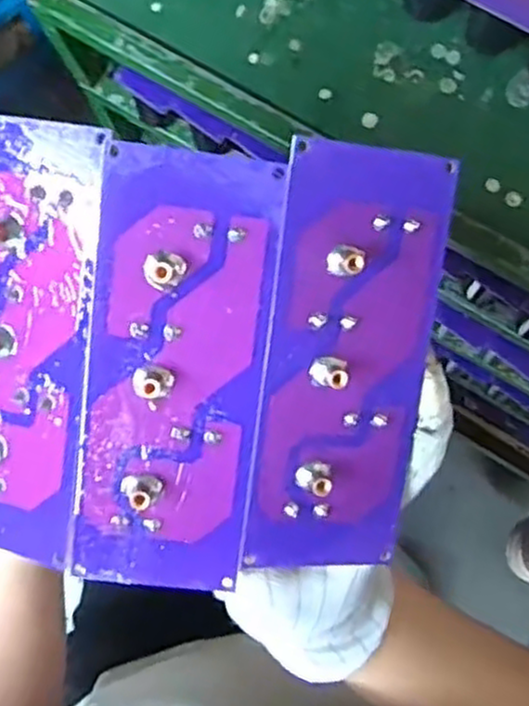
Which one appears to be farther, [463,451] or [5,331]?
[463,451]

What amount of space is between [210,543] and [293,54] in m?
0.413

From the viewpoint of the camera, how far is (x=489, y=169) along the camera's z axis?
51.7 centimetres

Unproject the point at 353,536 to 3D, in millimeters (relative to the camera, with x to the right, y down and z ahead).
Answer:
(30, 62, 251)

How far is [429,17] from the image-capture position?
0.539 meters

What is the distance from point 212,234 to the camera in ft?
0.720

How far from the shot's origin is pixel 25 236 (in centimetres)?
23.1

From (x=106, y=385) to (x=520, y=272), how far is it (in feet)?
1.157

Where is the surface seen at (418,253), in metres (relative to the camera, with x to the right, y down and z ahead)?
(0.048, -0.031, 0.230)

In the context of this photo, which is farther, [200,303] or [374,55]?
[374,55]

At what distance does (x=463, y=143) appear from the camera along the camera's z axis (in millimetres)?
521

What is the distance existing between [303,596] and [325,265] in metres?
0.121

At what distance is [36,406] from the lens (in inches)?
9.38

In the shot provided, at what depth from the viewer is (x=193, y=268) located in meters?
0.222

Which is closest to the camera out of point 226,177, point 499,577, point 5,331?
point 226,177

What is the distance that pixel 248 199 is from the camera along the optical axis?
21.7cm

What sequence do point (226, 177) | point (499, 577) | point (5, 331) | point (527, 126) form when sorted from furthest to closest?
point (499, 577)
point (527, 126)
point (5, 331)
point (226, 177)

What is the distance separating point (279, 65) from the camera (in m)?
0.541

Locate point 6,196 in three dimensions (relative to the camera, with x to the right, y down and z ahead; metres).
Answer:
(-0.079, -0.048, 0.231)

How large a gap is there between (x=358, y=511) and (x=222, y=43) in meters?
0.416

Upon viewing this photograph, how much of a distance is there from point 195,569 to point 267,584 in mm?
28

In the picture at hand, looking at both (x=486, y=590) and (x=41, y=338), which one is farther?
(x=486, y=590)

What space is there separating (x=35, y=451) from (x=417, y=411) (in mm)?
124
